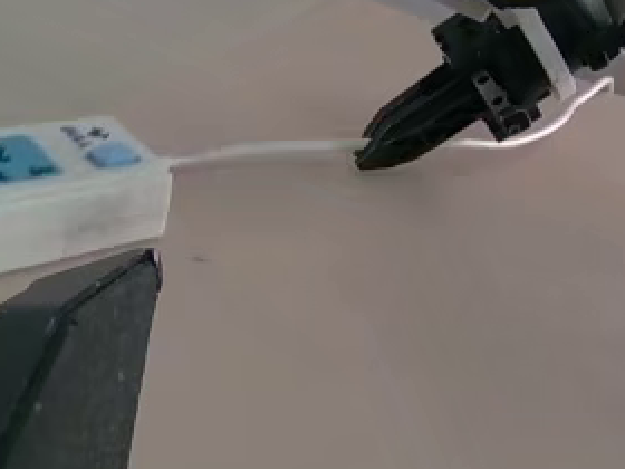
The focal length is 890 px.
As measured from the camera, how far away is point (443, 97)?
0.457m

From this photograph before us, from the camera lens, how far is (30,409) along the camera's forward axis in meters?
0.068

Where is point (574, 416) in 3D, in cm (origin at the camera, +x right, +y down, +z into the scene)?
(10.7, 7.4, 35.0)

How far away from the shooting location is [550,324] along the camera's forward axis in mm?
410

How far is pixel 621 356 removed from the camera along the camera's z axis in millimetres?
397

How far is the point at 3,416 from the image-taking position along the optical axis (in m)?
0.067

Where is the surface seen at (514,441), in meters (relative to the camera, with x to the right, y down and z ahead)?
(0.077, 0.079, 0.328)

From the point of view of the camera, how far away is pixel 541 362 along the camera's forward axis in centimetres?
37.8

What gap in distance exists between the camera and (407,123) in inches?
18.55

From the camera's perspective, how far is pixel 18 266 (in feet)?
1.137

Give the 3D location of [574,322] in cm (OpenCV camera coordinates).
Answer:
(12.7, 4.3, 41.5)

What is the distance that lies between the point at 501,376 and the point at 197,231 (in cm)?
15.3

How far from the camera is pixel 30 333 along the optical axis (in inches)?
3.01
